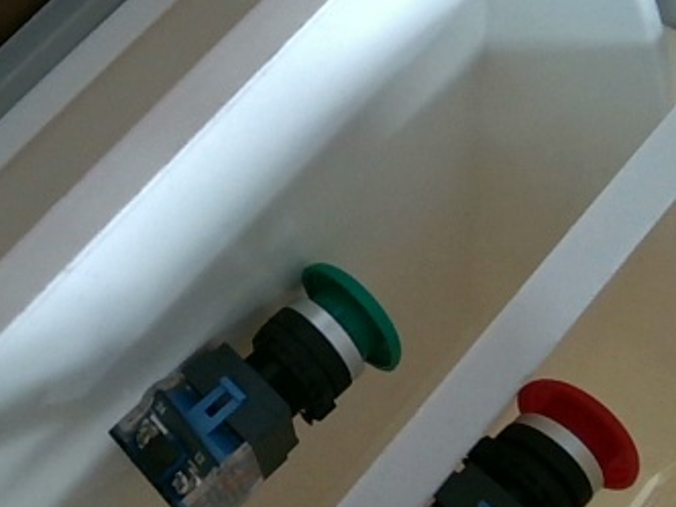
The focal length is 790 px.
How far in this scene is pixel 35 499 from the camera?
0.17m

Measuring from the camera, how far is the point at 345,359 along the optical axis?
21.2 centimetres

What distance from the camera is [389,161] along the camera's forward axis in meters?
0.21

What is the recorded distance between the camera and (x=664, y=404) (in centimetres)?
30.9

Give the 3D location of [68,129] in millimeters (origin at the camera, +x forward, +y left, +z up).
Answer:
(190, 67, 31)

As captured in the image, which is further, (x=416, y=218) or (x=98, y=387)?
(x=416, y=218)

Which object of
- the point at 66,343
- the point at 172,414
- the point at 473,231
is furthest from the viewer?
the point at 473,231

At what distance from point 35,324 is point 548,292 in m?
0.10

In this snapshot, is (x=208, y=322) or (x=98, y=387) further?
(x=208, y=322)

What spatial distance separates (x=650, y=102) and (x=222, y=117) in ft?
0.39

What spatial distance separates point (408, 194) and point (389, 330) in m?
0.04

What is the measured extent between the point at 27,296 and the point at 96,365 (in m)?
0.04

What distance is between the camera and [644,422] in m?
0.32

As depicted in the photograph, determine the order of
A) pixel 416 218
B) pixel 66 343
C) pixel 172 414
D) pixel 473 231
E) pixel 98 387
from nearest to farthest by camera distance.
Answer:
pixel 66 343
pixel 98 387
pixel 172 414
pixel 416 218
pixel 473 231

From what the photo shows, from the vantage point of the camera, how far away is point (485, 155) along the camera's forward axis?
248mm

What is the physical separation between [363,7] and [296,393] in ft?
0.33

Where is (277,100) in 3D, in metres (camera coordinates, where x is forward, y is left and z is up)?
(0.155, 0.012, 0.030)

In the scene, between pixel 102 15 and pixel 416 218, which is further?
pixel 416 218

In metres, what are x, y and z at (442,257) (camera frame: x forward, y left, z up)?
(0.279, -0.035, -0.002)

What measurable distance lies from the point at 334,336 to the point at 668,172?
8.9cm

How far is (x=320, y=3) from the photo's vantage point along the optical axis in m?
0.15

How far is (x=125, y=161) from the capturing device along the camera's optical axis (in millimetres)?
138

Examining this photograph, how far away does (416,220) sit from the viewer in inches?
9.76
